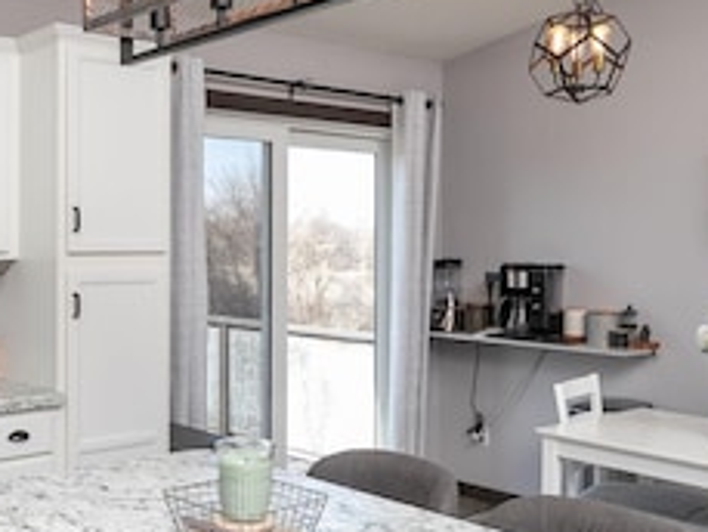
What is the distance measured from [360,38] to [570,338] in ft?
5.82

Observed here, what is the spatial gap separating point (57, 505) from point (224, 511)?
407mm

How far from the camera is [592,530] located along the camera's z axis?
203 cm

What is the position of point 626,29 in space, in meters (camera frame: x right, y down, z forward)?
(1.25, -1.10, 5.10)

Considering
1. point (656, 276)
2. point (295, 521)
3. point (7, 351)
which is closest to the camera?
point (295, 521)

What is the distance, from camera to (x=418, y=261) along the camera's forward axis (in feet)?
17.4

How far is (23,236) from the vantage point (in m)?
3.44

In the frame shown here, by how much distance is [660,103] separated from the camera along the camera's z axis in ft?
16.4

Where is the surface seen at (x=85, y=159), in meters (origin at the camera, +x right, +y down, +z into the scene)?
(-0.92, -0.36, 3.35)

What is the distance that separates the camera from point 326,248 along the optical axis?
510 centimetres

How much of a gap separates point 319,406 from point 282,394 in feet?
1.39

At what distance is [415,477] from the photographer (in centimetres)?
226

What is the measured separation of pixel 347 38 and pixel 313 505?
3.58 metres

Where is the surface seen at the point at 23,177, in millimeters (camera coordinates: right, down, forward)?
(-1166, -309, 3436)

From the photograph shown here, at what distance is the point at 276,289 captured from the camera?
4.73 m

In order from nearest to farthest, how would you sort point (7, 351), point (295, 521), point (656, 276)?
point (295, 521) → point (7, 351) → point (656, 276)

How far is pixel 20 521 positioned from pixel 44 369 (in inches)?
65.4

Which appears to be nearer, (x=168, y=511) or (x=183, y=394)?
(x=168, y=511)

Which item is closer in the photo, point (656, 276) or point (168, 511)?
point (168, 511)

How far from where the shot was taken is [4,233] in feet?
11.2

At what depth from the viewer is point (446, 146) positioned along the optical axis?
5802 mm

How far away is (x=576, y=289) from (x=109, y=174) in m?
2.72

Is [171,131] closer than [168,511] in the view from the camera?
No
